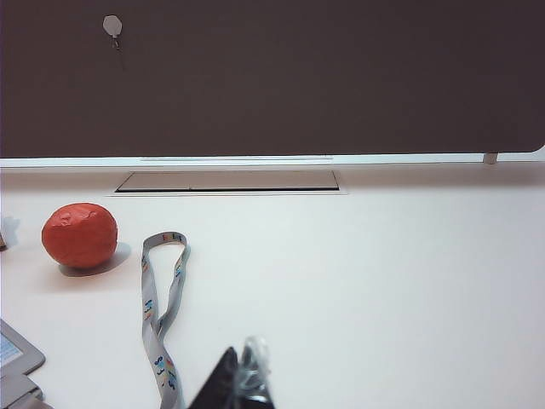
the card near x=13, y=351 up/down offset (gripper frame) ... down: 187 mm
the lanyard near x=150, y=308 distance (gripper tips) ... 293 mm
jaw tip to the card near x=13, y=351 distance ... 314 mm
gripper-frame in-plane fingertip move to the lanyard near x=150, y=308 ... left: 113 mm, down: 191 mm
